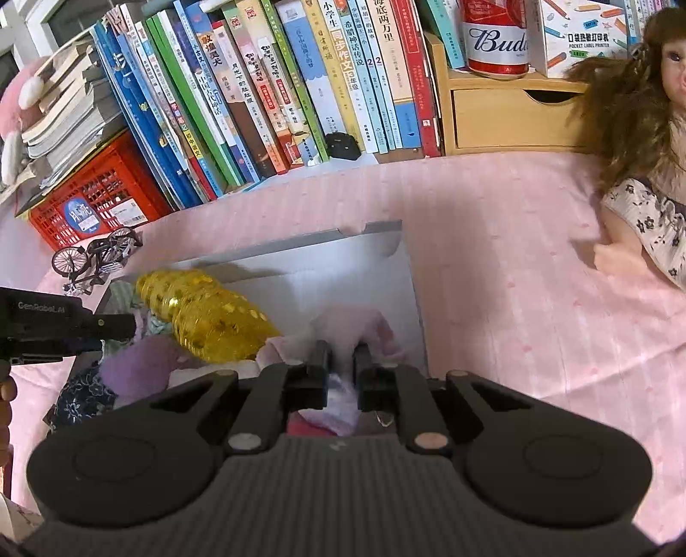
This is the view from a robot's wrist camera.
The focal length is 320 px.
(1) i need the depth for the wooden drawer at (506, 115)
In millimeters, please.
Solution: 266 mm
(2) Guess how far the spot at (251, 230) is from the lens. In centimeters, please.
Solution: 31.7 cm
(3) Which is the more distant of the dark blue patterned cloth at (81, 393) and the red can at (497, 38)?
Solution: the red can
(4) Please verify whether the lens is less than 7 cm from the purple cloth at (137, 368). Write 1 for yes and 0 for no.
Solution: 0
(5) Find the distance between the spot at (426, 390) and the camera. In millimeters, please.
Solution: 77 mm
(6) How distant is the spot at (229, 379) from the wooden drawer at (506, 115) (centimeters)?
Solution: 33.4 cm
